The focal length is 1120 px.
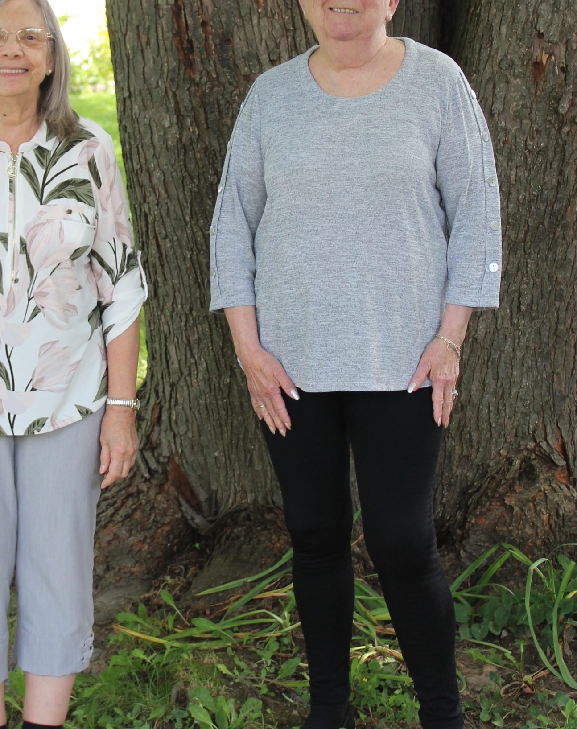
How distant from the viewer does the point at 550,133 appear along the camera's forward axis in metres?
3.31

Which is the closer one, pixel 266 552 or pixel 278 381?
pixel 278 381

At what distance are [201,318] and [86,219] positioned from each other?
97 cm

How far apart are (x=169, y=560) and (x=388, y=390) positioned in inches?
59.2

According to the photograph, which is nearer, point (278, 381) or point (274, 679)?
point (278, 381)

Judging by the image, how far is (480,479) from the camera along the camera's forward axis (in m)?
3.62

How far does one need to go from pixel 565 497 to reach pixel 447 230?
1308 mm

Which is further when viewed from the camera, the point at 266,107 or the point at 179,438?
the point at 179,438

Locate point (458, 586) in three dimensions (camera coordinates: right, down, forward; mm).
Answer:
(523, 681, 3527)

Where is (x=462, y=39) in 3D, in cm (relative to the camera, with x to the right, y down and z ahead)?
(53, -99, 339)

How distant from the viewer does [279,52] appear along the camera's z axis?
3.26m

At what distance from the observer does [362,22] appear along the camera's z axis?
2.49 m

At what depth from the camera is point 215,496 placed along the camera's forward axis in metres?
3.77

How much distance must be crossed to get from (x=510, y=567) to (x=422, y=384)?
1234 millimetres

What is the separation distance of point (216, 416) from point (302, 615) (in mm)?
977

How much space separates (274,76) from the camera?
2640mm

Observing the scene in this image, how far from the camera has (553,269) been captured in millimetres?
3465

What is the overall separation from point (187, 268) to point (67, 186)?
0.93 metres

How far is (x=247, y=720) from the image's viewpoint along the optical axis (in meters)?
3.04

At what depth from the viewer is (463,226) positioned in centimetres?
254

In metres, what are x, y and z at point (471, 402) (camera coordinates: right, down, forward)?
(0.58, 0.12, 3.57)
